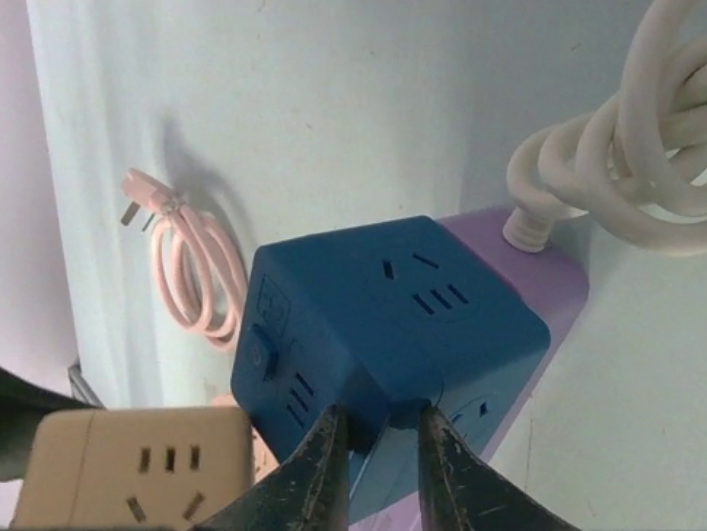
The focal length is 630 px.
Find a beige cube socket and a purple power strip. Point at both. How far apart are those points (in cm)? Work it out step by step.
Beige cube socket: at (129, 467), depth ~ 16.8 cm
Purple power strip: at (545, 276), depth ~ 18.5 cm
Offset in the image plane ~ 12.7 cm
Depth offset = 18.5 - 16.8 = 1.7 cm
Total distance = sqrt(offset in the image plane**2 + depth offset**2) = sqrt(12.7**2 + 1.7**2) = 12.8 cm
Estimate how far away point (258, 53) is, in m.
0.308
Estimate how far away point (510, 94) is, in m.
0.200
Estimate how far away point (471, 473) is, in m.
0.100
